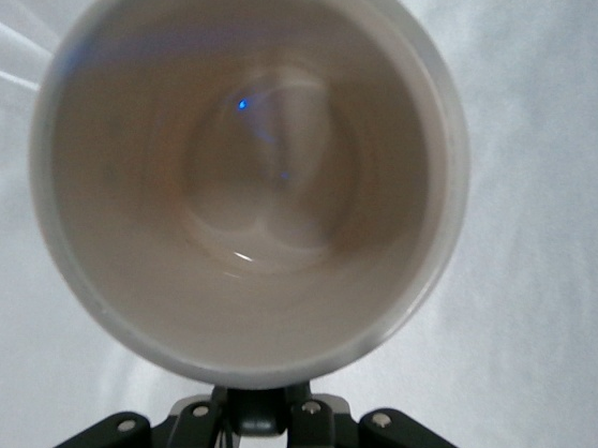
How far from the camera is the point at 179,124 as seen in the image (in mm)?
155

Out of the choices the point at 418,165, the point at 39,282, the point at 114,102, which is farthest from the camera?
the point at 39,282

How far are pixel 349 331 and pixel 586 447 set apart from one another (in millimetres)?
287

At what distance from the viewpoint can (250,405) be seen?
0.391 ft

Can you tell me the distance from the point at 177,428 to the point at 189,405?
0.034 ft

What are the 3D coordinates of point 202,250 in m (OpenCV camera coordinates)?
(-0.038, 0.010, 0.163)

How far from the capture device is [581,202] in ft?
0.903

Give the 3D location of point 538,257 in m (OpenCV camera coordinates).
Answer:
(0.159, 0.022, 0.275)

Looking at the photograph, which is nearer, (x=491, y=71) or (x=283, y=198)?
(x=283, y=198)

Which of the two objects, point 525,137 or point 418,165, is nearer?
point 418,165

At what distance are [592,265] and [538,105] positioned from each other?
113 millimetres

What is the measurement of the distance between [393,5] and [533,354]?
0.239 m

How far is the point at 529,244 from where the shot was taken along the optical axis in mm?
274

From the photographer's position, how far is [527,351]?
27.9 centimetres

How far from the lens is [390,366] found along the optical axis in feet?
0.894

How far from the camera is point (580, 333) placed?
280 mm

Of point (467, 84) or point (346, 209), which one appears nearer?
point (346, 209)

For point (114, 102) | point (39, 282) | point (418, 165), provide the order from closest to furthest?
point (114, 102) → point (418, 165) → point (39, 282)

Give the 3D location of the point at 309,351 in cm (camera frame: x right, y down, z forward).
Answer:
(0.2, 3.1, 10.0)

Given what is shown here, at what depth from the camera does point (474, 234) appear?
27.1 centimetres

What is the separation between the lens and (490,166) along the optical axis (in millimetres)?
270

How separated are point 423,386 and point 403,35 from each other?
0.707ft

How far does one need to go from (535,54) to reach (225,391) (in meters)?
0.277
